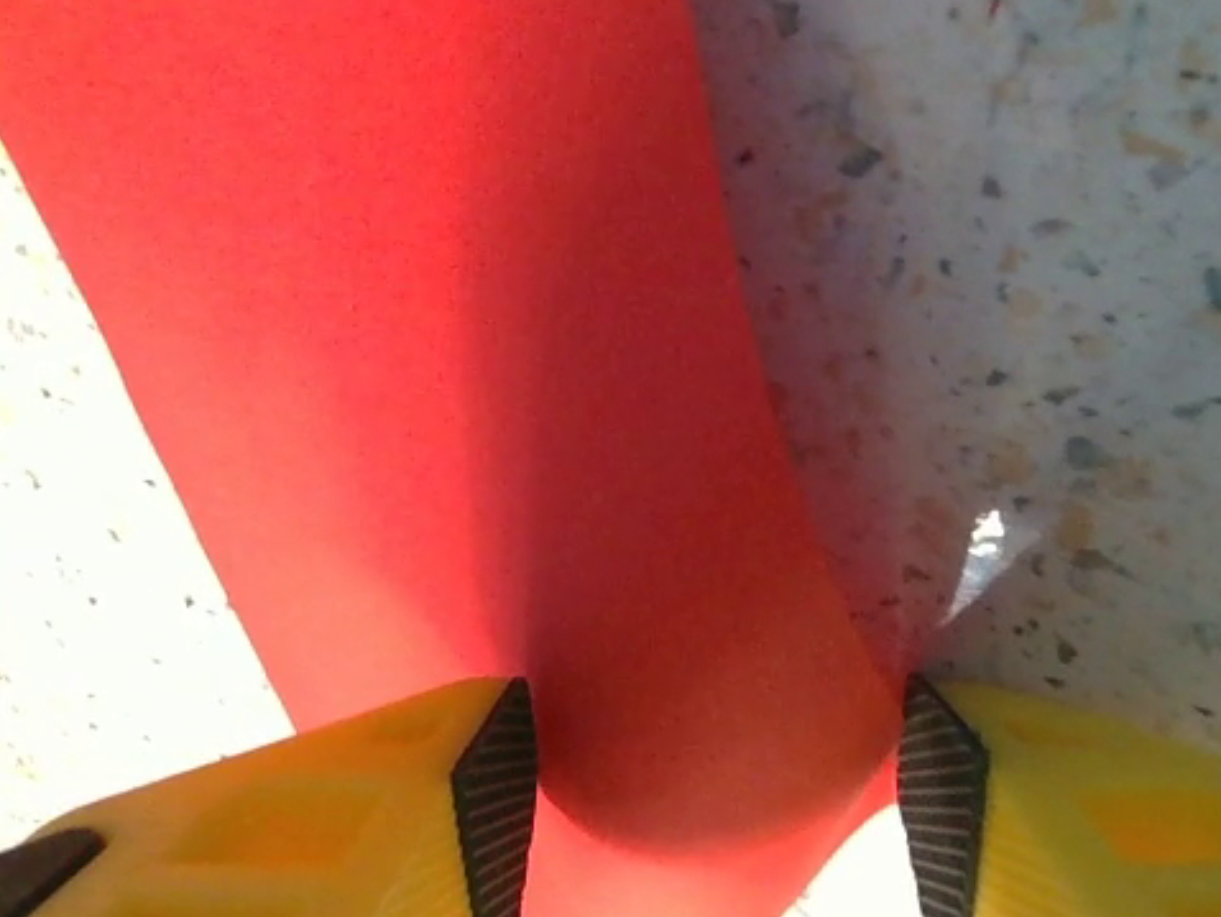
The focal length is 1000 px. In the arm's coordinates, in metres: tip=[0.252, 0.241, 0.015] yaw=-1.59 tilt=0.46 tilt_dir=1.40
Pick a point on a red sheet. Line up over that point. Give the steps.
Red sheet: pixel (318, 14)
Going straight down, the gripper lands at: (739, 695)
Offset right in the picture ≈ -0.042 m
Offset up in the picture ≈ 0.062 m
Picture right, in the arm's axes = (cos(yaw), sin(yaw)) = (cos(-1.59), sin(-1.59)) = (-0.019, -1.000)
Picture up, in the arm's axes = (-sin(yaw), cos(yaw)) = (1.000, -0.019)
Move = offset right * picture right + offset up * picture up = -0.042 * (-0.019, -1.000) + 0.062 * (1.000, -0.019) = (0.063, 0.041) m
Goal = tip + move = (0.252, 0.241) + (0.063, 0.041) = (0.315, 0.282) m
Distance to move = sqrt(0.063^2 + 0.041^2) = 0.075 m
Lined up to begin with (within 0.02 m)? 0.075 >= 0.02, so no
